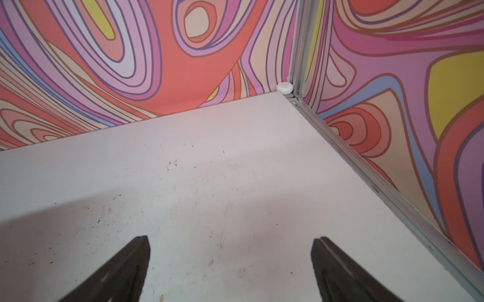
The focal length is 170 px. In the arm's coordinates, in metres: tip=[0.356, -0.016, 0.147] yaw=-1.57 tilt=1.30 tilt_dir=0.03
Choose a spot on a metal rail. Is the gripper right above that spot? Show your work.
Metal rail: pixel (393, 191)
Where the gripper would land: (244, 298)
Offset right in the picture: about 0.245 m
Offset up in the picture: about 0.129 m
Picture right, in the arm's axes = (cos(yaw), sin(yaw)) = (cos(-1.57), sin(-1.57)) = (0.001, -1.000)
Picture up, in the arm's axes = (-sin(yaw), cos(yaw)) = (1.000, 0.001)
Move = offset right * picture right + offset up * picture up = 0.245 * (0.001, -1.000) + 0.129 * (1.000, 0.001) = (0.129, -0.245) m
Target = tip + move = (0.356, -0.016) + (0.129, -0.245) = (0.485, -0.261) m
Distance to move = sqrt(0.129^2 + (-0.245)^2) = 0.277 m
Lined up (within 0.02 m)? 0.277 >= 0.02, so no
